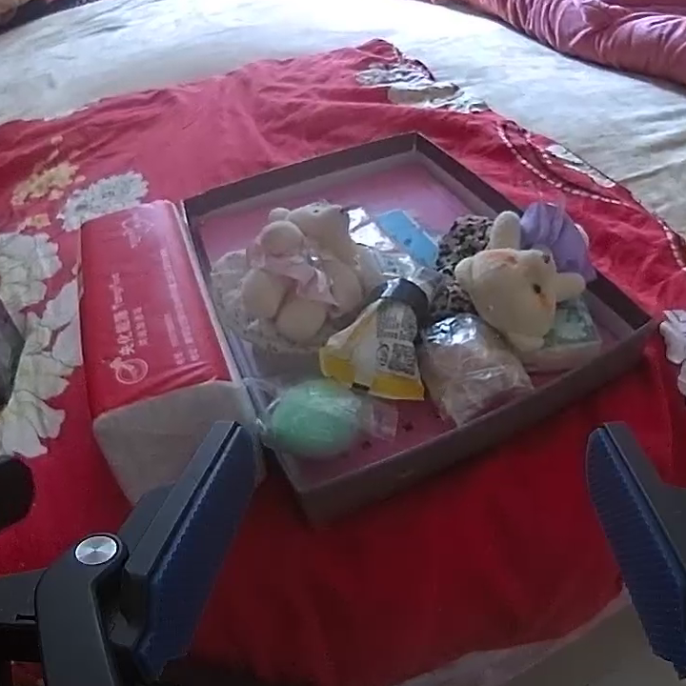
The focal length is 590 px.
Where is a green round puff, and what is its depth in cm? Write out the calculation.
Position in the image: (314, 415)
Edges: (267, 429), (362, 410)
Size in the image = √((362 - 267)² + (429 - 410)²) = 97 px
Real size ≈ 4.8 cm
Depth = focal length · real size / size in the image = 590 · 4.8 / 97 = 29.2 cm
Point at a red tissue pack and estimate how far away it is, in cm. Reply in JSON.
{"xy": [152, 301], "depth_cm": 28.4}
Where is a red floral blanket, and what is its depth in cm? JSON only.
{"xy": [248, 101], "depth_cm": 69.8}
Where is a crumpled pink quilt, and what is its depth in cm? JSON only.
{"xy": [676, 6], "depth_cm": 76.4}
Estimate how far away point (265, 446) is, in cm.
27.7
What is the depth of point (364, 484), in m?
0.269
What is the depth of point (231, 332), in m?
0.351
